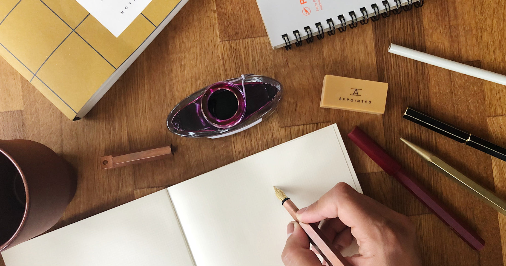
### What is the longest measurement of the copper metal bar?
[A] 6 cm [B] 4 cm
A

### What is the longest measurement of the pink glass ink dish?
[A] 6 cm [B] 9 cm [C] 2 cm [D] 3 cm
B

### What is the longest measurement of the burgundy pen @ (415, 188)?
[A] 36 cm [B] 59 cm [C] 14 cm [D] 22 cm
C

